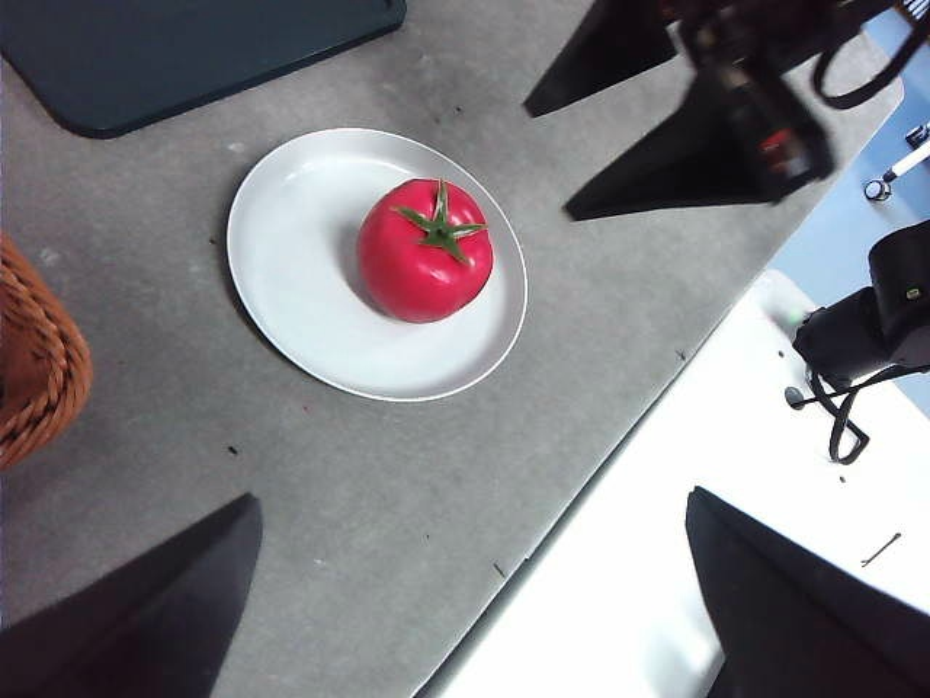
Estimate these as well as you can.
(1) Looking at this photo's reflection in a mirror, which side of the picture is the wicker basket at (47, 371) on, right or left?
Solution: Right
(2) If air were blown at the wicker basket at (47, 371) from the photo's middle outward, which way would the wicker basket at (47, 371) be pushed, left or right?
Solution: Left
